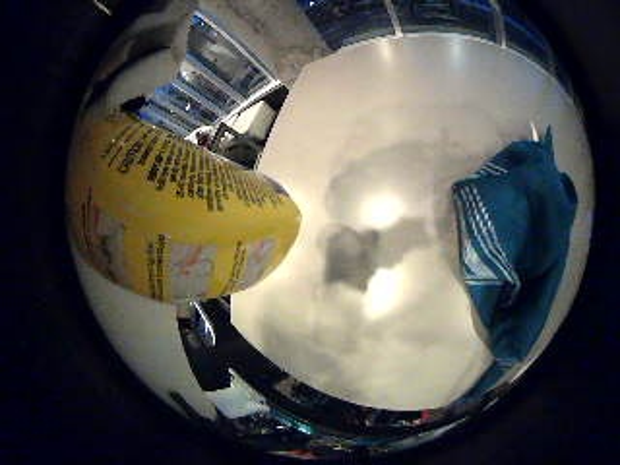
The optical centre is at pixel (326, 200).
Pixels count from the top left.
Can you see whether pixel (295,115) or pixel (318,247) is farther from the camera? It would be pixel (295,115).
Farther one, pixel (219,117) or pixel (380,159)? Pixel (219,117) is further away.
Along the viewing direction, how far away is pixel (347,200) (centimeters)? Estimated at 22.0cm.
